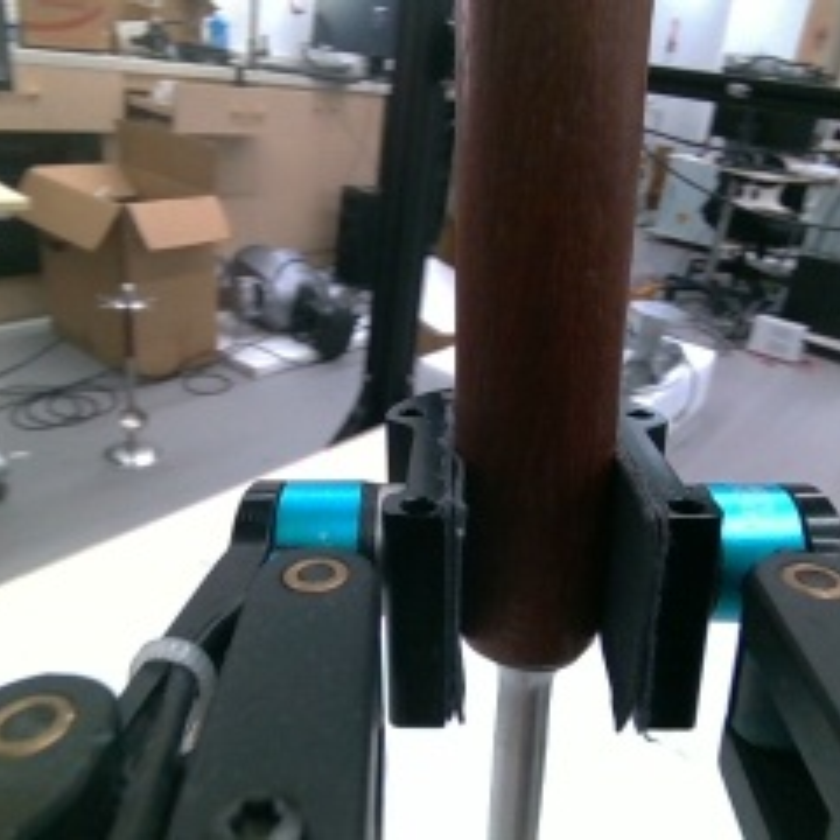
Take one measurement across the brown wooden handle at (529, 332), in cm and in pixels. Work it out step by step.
Physical size: about 1.8 cm
Opposite edges: (461, 332), (622, 334)
Size in the image = sqrt((622 - 461)^2 + (334 - 332)^2) = 161 px
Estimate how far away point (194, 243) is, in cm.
210.4
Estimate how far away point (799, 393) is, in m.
2.850
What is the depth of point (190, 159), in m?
2.362
